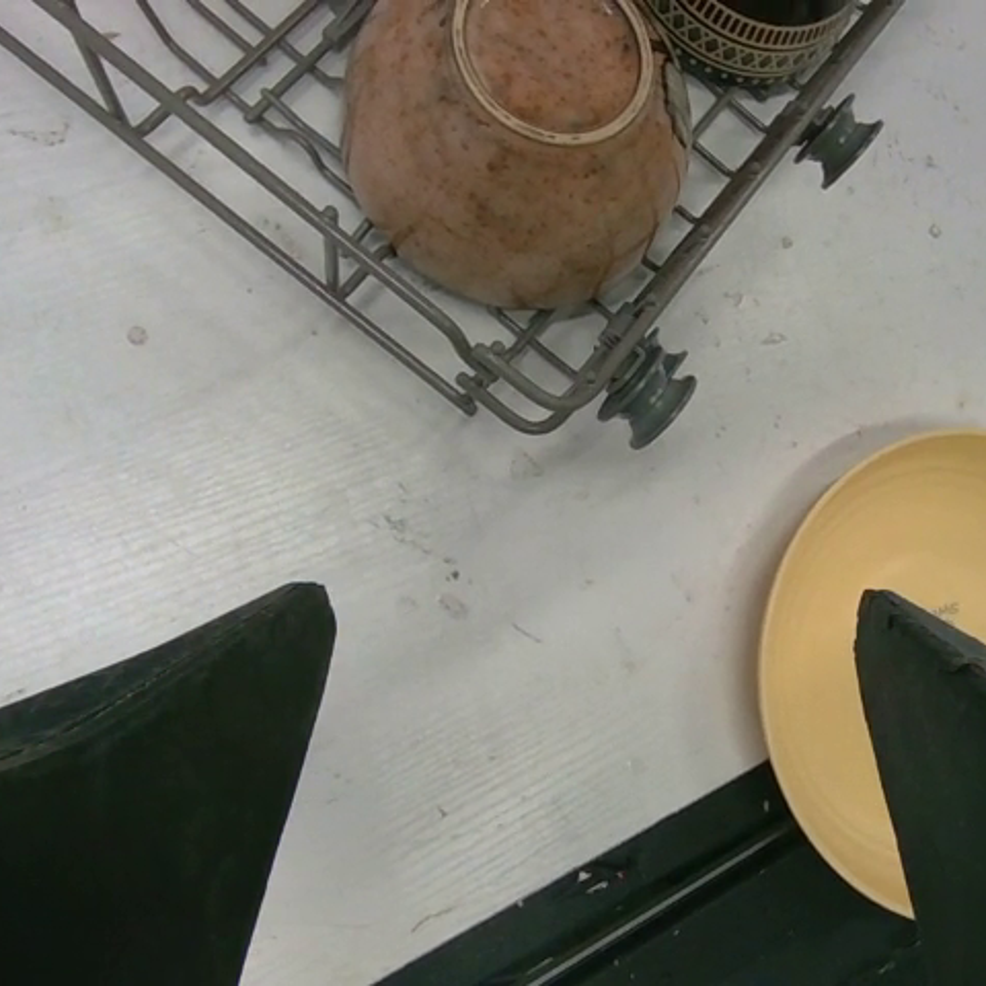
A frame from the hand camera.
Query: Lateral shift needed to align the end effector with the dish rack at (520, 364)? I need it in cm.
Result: left by 3.6 cm
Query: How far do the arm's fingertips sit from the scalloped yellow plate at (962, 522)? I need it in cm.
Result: 28.5 cm
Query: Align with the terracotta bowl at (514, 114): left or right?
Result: left
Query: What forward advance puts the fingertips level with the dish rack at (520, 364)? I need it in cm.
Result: 17.9 cm
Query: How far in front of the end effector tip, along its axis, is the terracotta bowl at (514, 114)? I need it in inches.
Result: 7.4 in
